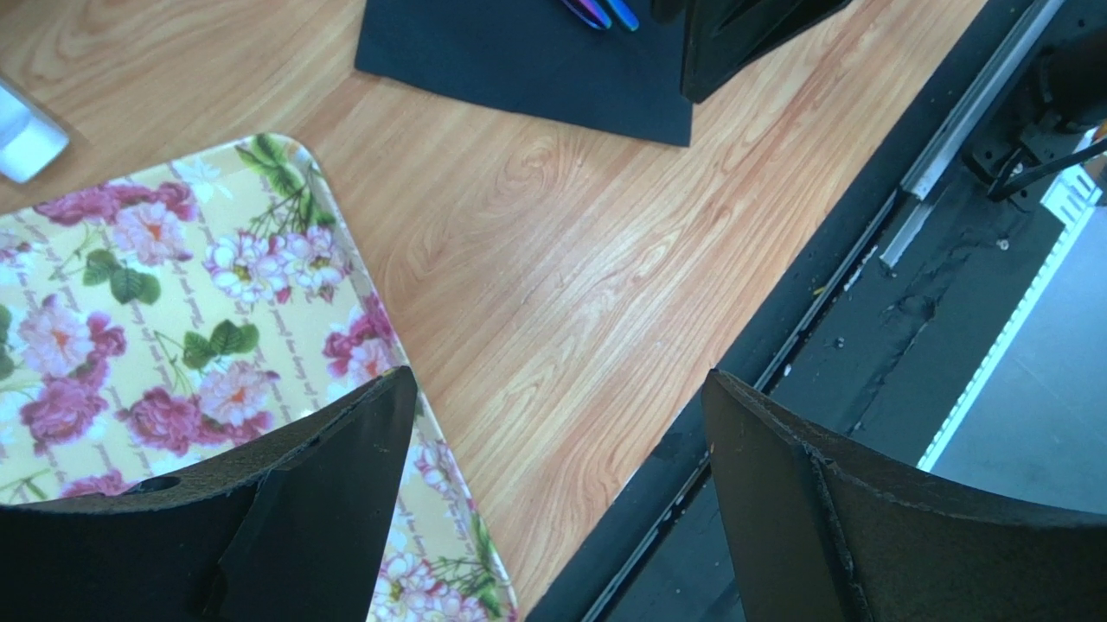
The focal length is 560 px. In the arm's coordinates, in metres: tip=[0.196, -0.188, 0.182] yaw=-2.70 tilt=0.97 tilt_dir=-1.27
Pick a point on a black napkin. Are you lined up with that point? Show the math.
Black napkin: at (505, 54)
Where the gripper would land if it went straight down: (498, 374)
Gap right in the picture: about 0.000 m
Gap up in the picture: about 0.186 m
Picture right, in the arm's axes = (cos(yaw), sin(yaw)) = (cos(-2.70), sin(-2.70)) = (-0.904, -0.427)
Picture up, in the arm's axes = (-sin(yaw), cos(yaw)) = (0.427, -0.904)
Move = gap right * picture right + gap up * picture up = 0.000 * (-0.904, -0.427) + 0.186 * (0.427, -0.904) = (0.079, -0.168) m
New position = tip + move = (0.196, -0.188) + (0.079, -0.168) = (0.275, -0.356) m
Distance to move = sqrt(0.079^2 + (-0.168)^2) = 0.186 m
Lined up (within 0.02 m)? 0.186 >= 0.02, so no
